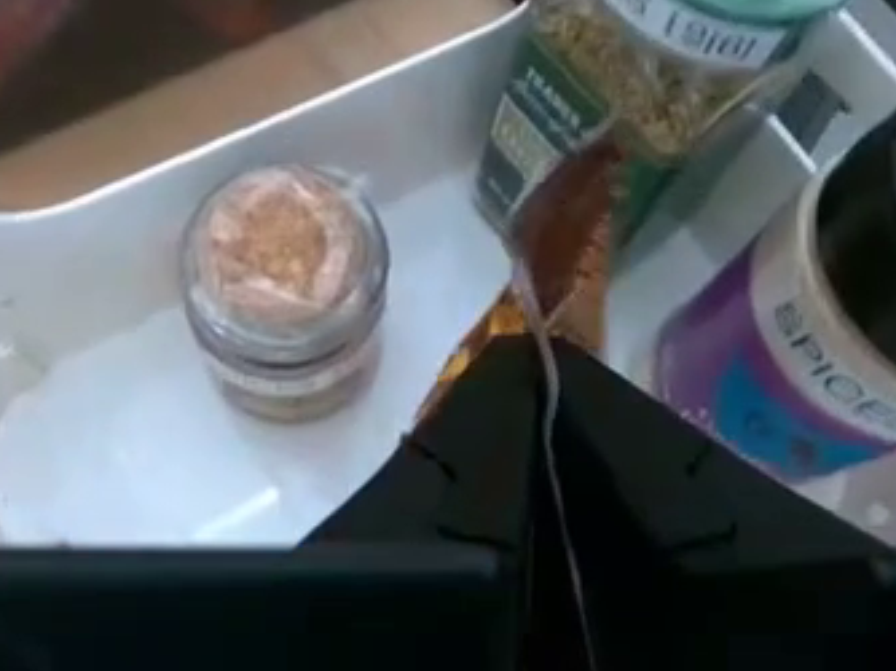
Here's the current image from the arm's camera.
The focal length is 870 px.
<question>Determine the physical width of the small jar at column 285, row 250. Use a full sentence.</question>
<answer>The small jar at column 285, row 250 is approximately 0.036 meters in width.</answer>
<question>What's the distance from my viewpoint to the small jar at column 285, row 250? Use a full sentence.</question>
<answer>From the viewpoint of this photo, the small jar at column 285, row 250 is 0.156 meters away.</answer>
